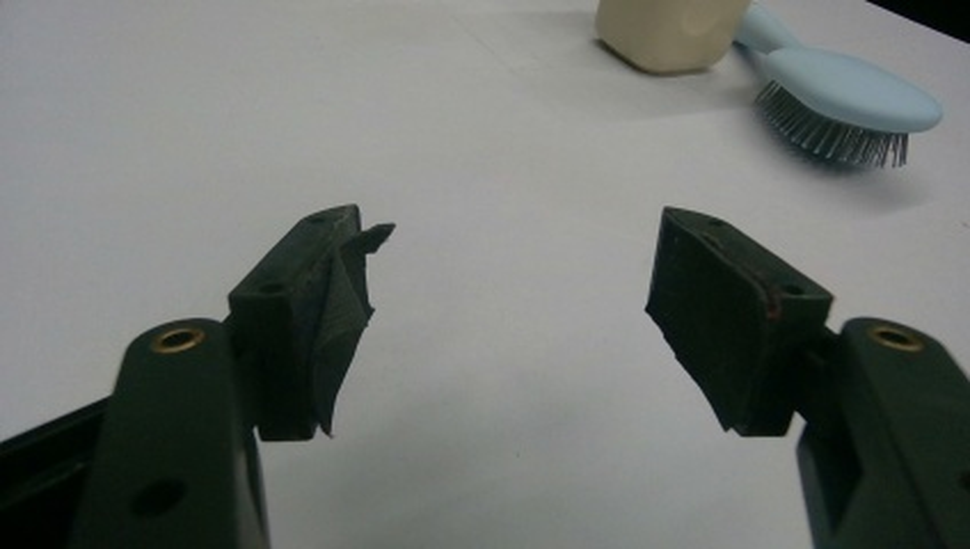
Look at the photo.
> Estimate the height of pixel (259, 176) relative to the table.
Relative to the table, the height of pixel (259, 176) is 0.0 cm.
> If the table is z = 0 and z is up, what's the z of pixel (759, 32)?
Measured up from the table, pixel (759, 32) is at 2.7 cm.
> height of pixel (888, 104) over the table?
Relative to the table, the height of pixel (888, 104) is 4.2 cm.
